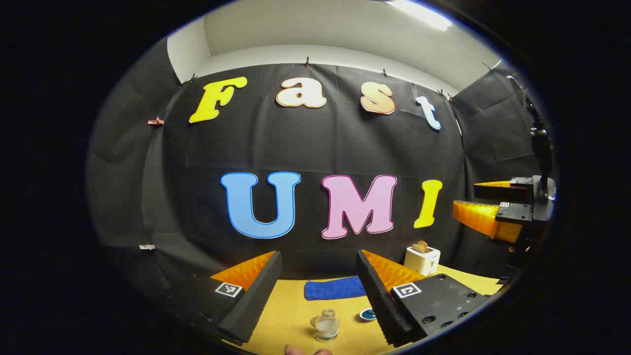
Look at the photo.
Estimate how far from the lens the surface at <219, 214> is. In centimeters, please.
Estimated at 58.7 centimetres.

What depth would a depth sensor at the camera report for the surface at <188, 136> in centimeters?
Depth: 57.3 centimetres.

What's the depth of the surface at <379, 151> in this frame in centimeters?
I'd say 70.0 centimetres.

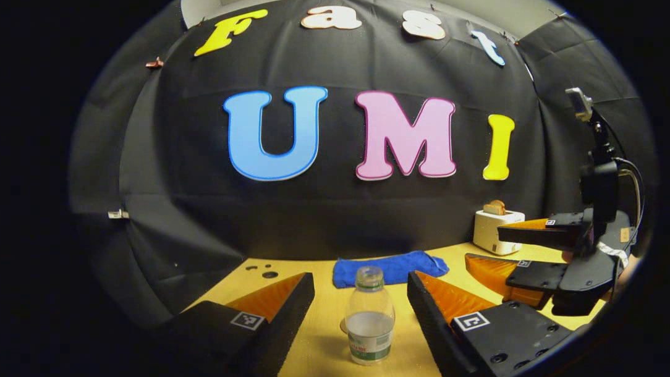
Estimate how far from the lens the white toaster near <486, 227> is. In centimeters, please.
Estimated at 59.6 centimetres.

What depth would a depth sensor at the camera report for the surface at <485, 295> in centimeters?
Depth: 32.2 centimetres.

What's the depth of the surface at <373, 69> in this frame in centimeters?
I'd say 54.5 centimetres.

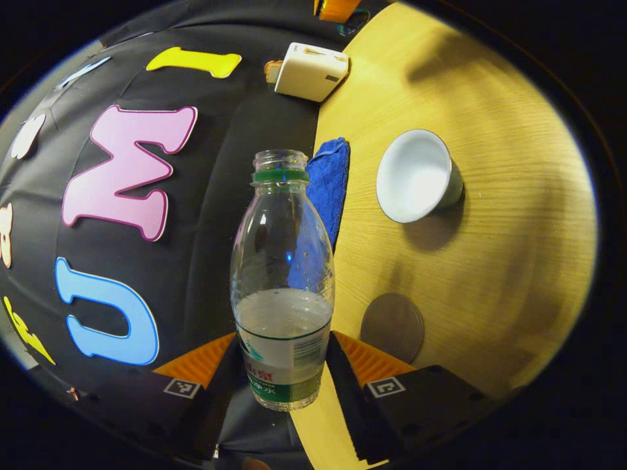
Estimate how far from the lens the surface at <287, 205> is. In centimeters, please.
Estimated at 9.6 centimetres.

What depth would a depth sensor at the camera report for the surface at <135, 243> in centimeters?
Depth: 32.6 centimetres.

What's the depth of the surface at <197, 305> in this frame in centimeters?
I'd say 40.9 centimetres.

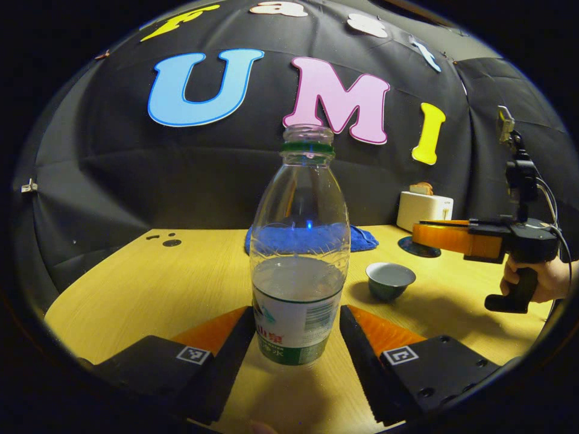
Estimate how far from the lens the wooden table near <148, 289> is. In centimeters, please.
Estimated at 25.5 centimetres.

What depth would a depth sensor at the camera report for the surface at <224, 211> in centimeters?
Depth: 57.3 centimetres.

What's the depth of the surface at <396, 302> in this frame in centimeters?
I'd say 26.0 centimetres.

